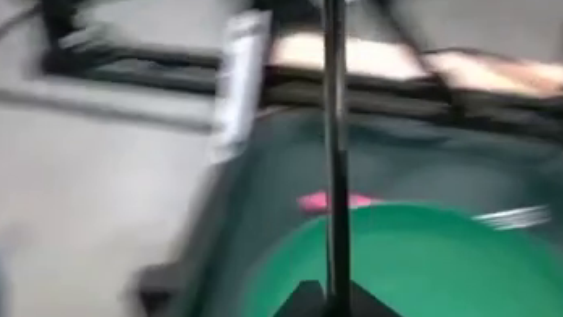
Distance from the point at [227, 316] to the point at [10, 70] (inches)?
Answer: 101.1 in.
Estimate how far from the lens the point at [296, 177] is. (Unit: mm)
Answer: 505 mm.
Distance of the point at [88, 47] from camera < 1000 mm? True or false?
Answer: True.
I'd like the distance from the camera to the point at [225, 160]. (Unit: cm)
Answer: 49.5 cm.
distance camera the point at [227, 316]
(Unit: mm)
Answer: 378 mm.
